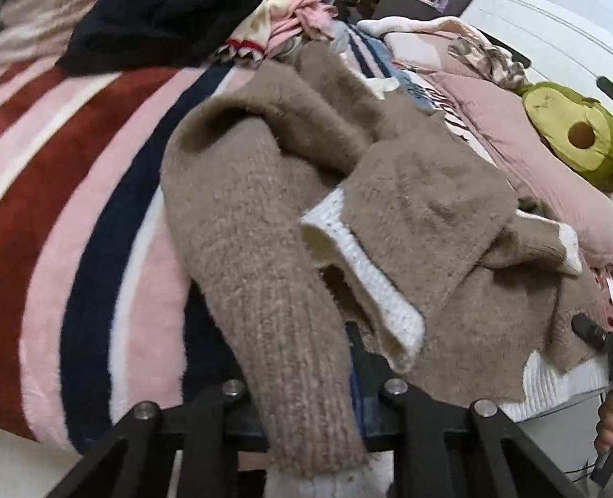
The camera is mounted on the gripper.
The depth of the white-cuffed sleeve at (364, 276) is 16.1 centimeters.
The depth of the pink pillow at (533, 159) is 43.0 centimeters.
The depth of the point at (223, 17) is 32.2 centimeters.
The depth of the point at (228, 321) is 9.5 centimeters.
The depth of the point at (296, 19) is 42.6 centimeters.
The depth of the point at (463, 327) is 17.8 centimeters.
